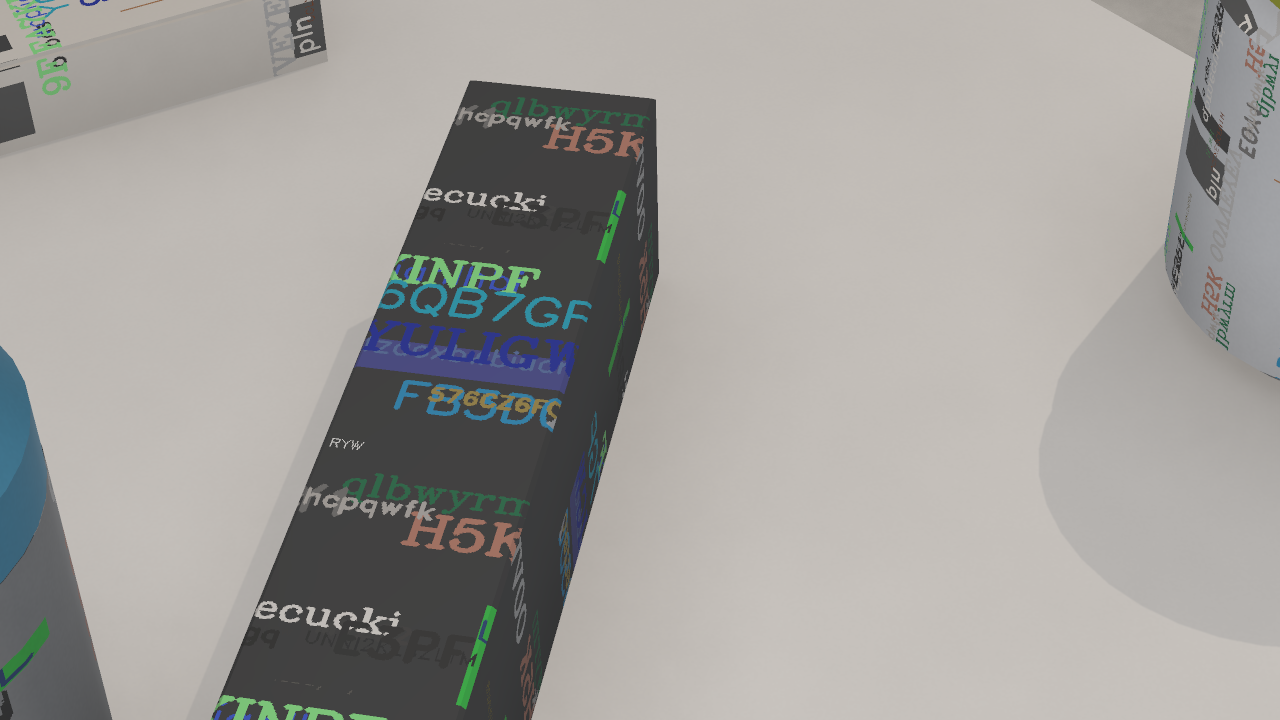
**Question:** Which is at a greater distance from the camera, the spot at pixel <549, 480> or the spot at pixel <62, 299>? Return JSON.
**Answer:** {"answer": "spot at pixel <62, 299>"}

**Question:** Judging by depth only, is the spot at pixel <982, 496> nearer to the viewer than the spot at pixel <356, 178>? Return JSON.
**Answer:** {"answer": true}

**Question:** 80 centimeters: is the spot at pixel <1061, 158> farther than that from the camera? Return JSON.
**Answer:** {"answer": false}

